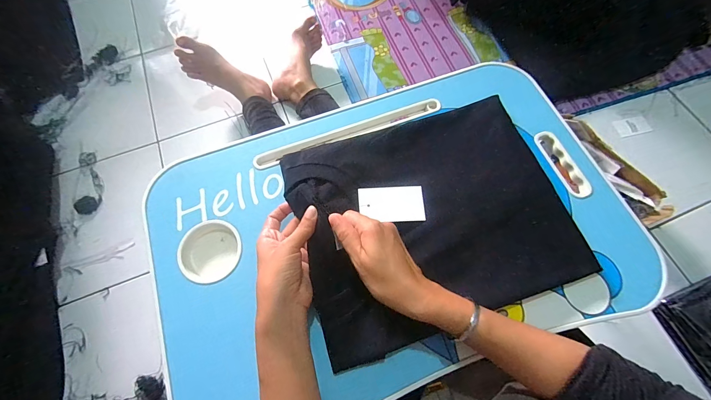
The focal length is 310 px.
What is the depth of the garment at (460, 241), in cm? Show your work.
Edge pixels: (312, 301), (575, 221)
Real span ≈ 33.7 cm
Span in pixels = √((575 − 312)² + (301 − 221)²) = 275 px
Distance = focal length × real span / span in pixels = 310 × 33.7 / 275 = 38.0 cm
